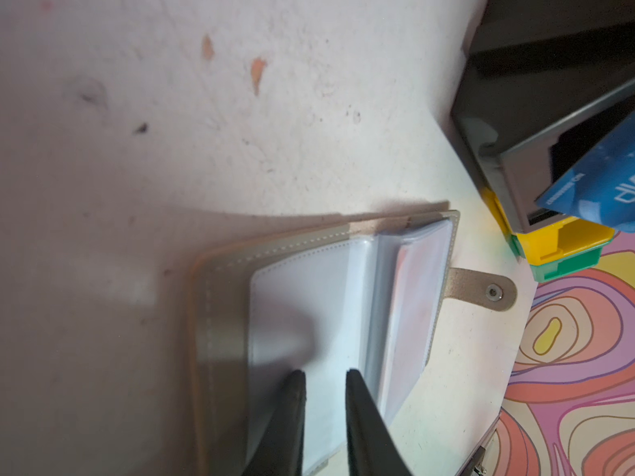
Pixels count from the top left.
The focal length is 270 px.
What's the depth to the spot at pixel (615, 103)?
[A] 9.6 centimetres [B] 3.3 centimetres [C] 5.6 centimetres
[A]
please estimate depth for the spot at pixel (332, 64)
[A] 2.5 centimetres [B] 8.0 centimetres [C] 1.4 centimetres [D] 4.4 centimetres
[B]
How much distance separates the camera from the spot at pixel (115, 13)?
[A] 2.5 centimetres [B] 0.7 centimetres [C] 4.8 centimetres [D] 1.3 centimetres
[C]
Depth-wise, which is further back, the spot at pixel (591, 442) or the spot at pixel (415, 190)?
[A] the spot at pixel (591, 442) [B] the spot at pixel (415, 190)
[A]
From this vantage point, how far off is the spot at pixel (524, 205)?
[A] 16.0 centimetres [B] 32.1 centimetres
[A]
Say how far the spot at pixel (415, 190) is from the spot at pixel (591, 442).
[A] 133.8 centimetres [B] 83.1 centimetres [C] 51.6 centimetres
[B]
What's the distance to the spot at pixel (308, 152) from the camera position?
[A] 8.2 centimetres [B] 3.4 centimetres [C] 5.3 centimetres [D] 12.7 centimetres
[A]
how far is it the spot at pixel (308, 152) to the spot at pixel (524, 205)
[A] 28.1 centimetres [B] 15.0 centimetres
[B]
